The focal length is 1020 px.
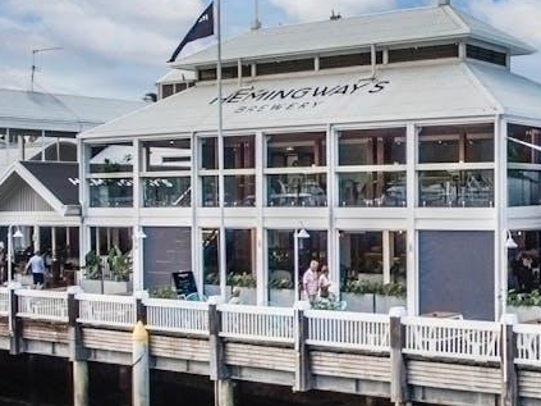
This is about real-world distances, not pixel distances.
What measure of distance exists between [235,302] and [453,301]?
4876mm

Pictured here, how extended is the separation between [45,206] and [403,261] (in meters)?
12.0

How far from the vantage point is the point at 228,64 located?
100 feet

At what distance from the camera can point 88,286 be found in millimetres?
28859

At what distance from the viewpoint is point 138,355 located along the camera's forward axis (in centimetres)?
2110

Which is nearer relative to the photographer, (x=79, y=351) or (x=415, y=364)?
(x=415, y=364)

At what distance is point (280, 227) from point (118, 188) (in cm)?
634

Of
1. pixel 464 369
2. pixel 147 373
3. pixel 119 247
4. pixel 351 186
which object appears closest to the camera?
pixel 464 369

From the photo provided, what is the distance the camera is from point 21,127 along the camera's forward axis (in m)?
35.9

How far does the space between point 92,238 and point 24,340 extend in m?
8.13

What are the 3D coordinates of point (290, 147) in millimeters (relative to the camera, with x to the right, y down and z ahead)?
(588, -1520, 28310)

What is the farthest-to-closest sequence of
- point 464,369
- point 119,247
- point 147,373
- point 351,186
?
1. point 119,247
2. point 351,186
3. point 147,373
4. point 464,369

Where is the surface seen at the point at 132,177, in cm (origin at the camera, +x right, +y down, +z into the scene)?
(-382, -75, 2982)

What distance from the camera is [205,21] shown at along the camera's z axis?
85.6ft

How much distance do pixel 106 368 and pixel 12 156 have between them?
16.2 meters

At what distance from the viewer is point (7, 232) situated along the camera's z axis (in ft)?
117

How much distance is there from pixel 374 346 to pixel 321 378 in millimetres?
1521

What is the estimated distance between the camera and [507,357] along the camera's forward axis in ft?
53.2

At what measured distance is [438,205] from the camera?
23389 mm

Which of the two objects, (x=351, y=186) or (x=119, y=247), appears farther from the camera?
(x=119, y=247)

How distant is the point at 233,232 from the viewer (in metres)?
28.1

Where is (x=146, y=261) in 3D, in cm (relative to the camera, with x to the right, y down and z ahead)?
(-332, 159, 2903)

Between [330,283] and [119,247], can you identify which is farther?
[119,247]
